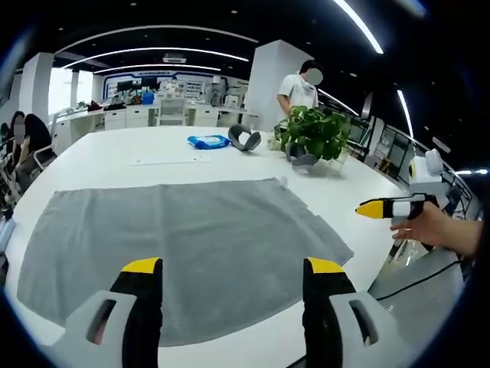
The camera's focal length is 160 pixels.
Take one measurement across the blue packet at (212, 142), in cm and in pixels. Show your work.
True size ~ 18.5 cm
Edges: (189, 142), (230, 142)
Size in the image = 230 - 189 = 41 px
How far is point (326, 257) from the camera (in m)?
0.266
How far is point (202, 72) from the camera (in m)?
5.065
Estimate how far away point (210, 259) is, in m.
0.229
